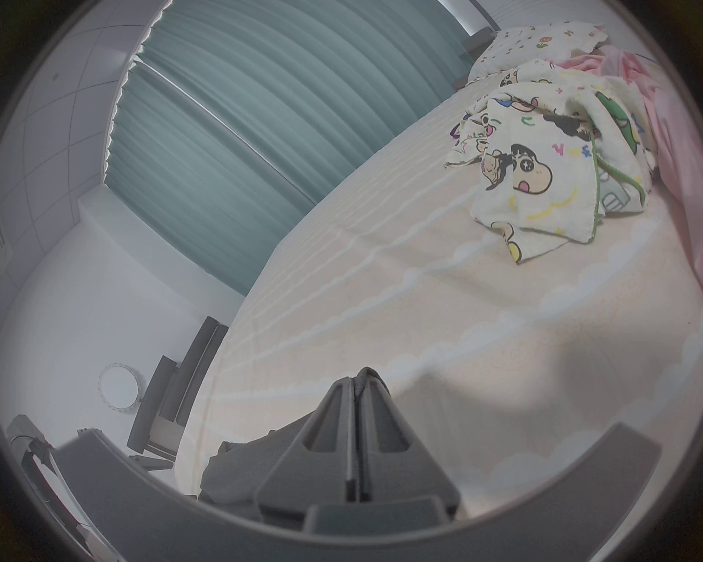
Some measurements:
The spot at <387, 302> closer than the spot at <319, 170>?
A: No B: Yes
B

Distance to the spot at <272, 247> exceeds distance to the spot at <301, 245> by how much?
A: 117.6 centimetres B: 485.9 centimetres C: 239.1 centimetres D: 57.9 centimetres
A

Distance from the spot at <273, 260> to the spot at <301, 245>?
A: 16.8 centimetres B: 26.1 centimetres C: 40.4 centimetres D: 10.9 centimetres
C

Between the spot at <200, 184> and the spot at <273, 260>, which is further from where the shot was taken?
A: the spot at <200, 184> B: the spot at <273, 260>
A

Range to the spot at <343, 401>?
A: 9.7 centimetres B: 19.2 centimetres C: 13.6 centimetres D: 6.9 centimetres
D

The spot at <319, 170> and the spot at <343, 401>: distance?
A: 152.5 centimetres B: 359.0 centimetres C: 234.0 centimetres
A

